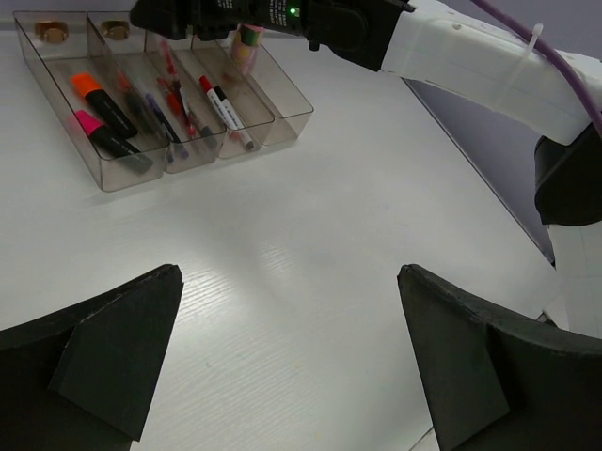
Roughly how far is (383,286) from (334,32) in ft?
1.086

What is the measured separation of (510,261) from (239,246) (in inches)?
19.86

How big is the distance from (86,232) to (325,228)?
0.297 m

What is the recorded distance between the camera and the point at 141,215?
1.386 feet

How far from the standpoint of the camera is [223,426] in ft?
1.143

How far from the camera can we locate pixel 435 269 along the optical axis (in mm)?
575

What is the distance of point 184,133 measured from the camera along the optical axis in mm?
510

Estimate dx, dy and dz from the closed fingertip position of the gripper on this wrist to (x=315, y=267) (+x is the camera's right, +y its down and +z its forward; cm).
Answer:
(2.1, 3.2, 33.5)

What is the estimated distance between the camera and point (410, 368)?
0.465 meters

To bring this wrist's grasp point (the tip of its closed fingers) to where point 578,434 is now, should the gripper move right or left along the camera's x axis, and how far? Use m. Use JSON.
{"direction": "right", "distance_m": 0.050}

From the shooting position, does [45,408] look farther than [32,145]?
No

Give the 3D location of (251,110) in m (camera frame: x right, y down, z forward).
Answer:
(-0.079, -0.182, 0.556)

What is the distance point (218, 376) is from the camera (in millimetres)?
369

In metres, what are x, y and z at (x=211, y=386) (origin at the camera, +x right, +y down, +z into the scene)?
(-0.091, 0.154, 0.361)

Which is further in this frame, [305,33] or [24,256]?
[24,256]

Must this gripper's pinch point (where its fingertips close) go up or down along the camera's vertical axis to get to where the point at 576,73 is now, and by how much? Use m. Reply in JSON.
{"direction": "up", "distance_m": 0.139}

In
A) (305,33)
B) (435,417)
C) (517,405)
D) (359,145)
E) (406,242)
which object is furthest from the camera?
(359,145)

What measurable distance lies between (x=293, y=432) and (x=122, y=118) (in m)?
0.420

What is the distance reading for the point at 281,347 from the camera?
0.411m

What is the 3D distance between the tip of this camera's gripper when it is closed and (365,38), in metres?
0.246

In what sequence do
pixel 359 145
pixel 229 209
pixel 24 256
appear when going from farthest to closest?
pixel 359 145, pixel 229 209, pixel 24 256

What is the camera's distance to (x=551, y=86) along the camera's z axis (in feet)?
0.959

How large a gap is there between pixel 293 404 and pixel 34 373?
0.353 m

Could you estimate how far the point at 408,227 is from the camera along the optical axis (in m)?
0.599

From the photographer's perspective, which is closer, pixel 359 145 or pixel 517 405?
pixel 517 405

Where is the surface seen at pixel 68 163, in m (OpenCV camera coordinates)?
(-0.270, -0.077, 0.418)

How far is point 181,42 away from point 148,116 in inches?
8.80
